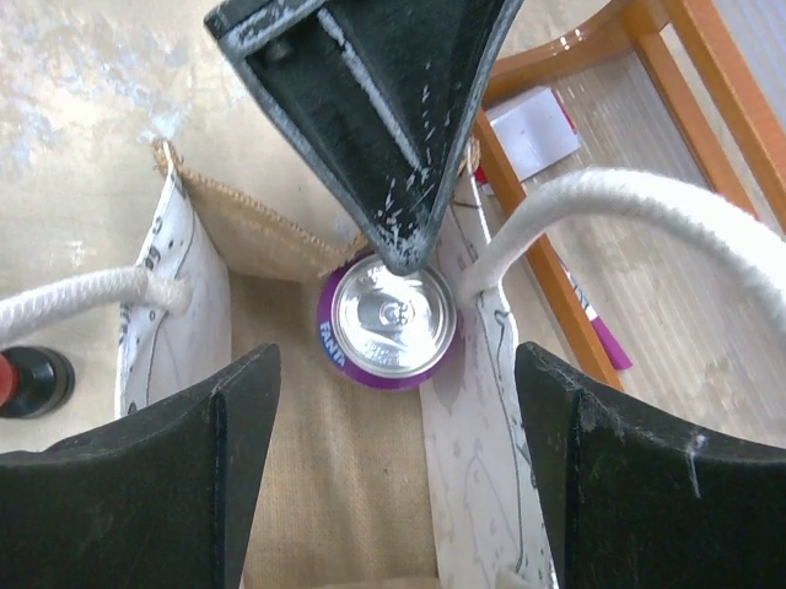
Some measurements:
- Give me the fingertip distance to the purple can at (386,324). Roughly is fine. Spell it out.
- fifty-five millimetres
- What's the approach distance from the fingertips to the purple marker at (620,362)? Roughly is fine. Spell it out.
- ninety-four millimetres
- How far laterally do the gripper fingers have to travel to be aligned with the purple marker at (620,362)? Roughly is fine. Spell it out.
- one hundred fifty-three millimetres to the right
